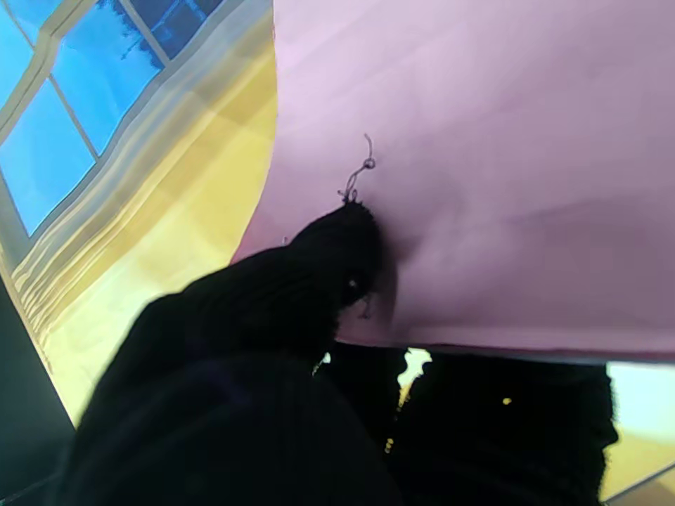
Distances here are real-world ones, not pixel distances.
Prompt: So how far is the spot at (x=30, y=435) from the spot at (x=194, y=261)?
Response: The distance is about 263.4 cm.

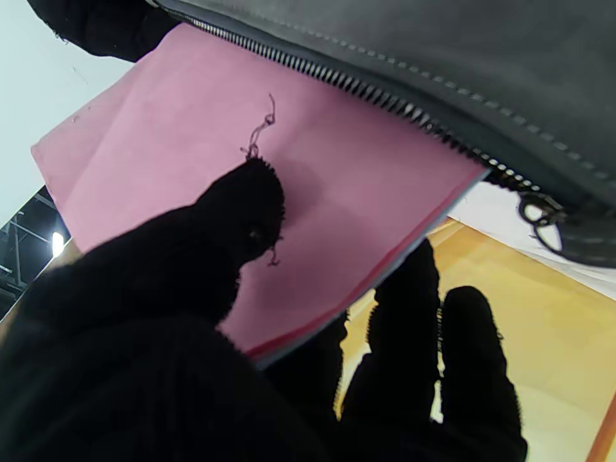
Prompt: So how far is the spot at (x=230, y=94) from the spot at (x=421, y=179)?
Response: The distance is about 8.7 cm.

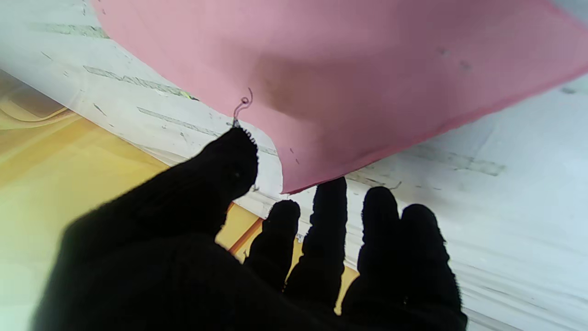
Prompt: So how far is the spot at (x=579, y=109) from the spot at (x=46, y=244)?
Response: The distance is about 53.1 cm.

